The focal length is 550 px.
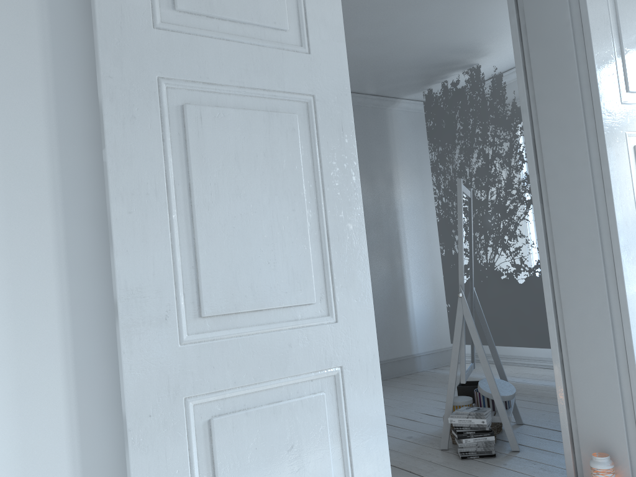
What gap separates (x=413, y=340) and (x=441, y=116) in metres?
2.25

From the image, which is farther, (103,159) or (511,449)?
(511,449)

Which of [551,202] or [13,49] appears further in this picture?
[551,202]

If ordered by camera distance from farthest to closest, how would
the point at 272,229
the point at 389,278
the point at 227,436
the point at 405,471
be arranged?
the point at 389,278 > the point at 405,471 > the point at 272,229 > the point at 227,436

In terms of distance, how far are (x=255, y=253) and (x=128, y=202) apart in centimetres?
31

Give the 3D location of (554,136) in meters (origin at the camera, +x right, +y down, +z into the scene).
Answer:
(1.04, -0.49, 2.41)

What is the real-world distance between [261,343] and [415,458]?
1999mm

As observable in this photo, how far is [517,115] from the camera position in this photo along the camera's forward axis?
15.3ft

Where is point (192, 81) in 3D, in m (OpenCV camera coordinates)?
(-0.29, -0.39, 1.29)

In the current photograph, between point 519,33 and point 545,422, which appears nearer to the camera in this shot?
point 519,33

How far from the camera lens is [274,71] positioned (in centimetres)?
141

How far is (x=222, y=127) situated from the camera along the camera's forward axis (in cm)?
131

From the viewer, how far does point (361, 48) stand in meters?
4.38

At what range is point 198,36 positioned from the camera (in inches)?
51.4

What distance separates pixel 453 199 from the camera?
5312 mm

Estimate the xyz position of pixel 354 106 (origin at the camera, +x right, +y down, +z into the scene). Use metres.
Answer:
(0.36, -1.42, 5.52)

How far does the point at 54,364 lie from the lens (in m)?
1.14

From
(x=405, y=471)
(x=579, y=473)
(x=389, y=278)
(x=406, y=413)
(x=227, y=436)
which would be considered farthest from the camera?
(x=389, y=278)

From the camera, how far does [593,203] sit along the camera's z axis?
89.9 inches

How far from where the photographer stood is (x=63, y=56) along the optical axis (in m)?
1.21

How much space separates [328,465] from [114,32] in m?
1.13

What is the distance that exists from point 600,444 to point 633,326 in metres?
0.53

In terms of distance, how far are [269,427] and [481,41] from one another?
4.09 m
